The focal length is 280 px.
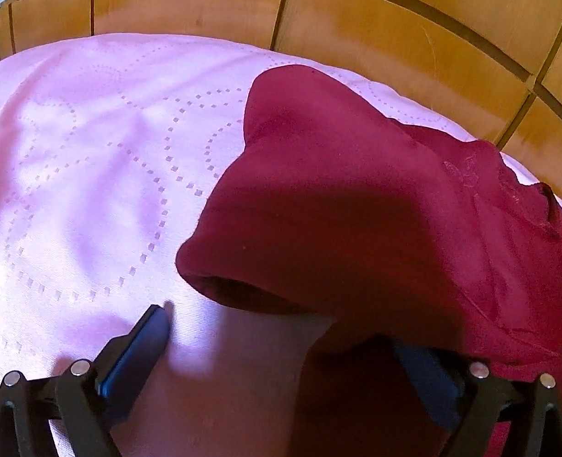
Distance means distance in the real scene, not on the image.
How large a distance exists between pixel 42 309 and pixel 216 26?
431 millimetres

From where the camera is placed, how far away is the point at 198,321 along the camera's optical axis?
106 millimetres

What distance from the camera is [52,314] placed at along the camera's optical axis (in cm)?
8.7

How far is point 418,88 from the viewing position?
0.346 meters

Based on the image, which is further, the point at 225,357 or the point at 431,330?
the point at 225,357

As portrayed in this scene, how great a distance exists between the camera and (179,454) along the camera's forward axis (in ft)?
0.242

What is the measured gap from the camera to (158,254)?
120 mm

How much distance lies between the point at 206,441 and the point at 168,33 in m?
0.511

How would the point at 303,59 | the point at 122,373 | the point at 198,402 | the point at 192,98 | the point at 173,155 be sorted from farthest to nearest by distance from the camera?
the point at 303,59 → the point at 192,98 → the point at 173,155 → the point at 198,402 → the point at 122,373

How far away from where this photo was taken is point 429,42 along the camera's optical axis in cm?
28.8

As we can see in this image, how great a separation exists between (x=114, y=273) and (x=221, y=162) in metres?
0.092

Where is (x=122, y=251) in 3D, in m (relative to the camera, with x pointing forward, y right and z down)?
(0.117, -0.074, 0.011)

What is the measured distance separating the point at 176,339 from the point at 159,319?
0.039ft

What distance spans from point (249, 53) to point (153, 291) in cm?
29.4

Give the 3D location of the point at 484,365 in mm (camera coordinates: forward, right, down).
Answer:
(63, 64, 42)

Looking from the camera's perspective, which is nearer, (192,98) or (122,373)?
(122,373)

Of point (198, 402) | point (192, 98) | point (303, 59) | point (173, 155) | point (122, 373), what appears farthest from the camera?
point (303, 59)

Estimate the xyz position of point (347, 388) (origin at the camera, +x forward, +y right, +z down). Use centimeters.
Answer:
(9.6, 2.7, 6.3)

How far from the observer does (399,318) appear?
0.078m

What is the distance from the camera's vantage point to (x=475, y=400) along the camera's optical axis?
5.0cm

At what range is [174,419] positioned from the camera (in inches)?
3.22

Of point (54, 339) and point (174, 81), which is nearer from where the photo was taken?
point (54, 339)

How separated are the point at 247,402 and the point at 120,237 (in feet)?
0.312
